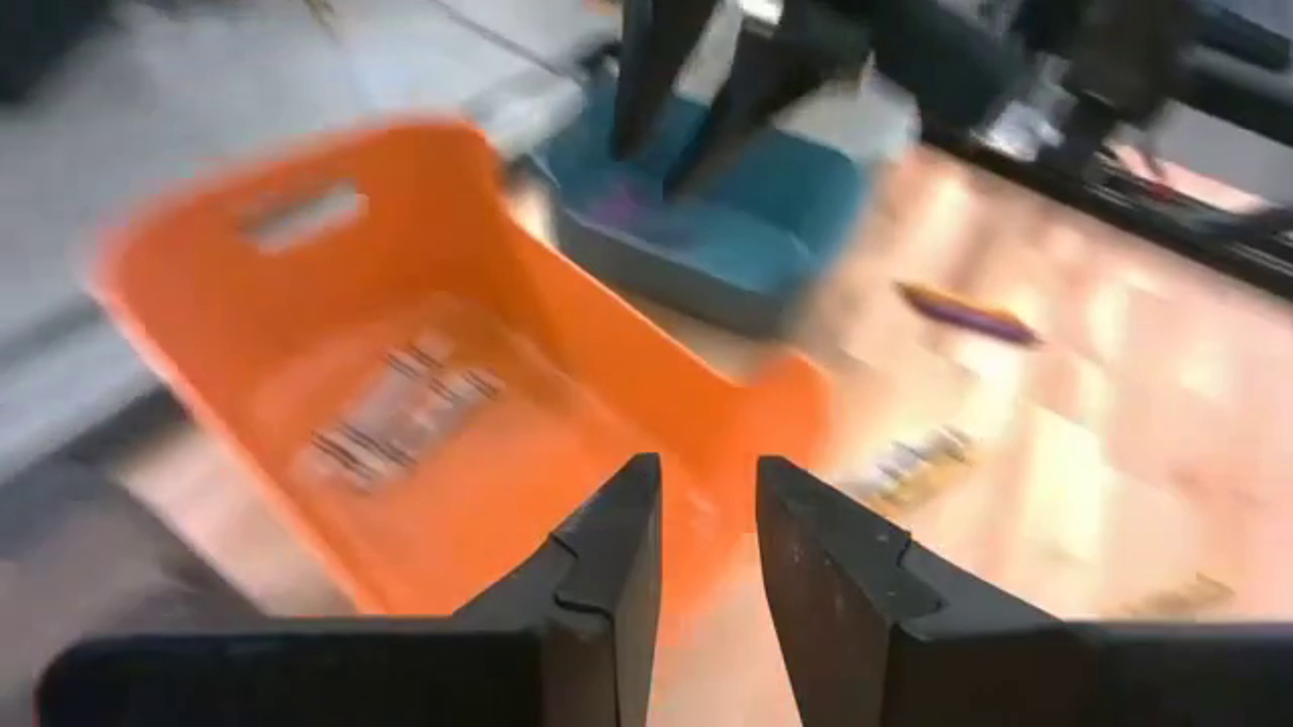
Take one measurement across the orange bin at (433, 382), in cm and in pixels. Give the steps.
Actual span ≈ 29.7 cm
Opposite edges: (170, 198), (718, 578)
Span in pixels = √((718 - 170)² + (578 - 198)²) = 667 px
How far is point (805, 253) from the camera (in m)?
0.496
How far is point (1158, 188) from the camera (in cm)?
60.9
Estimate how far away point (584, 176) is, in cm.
48.6
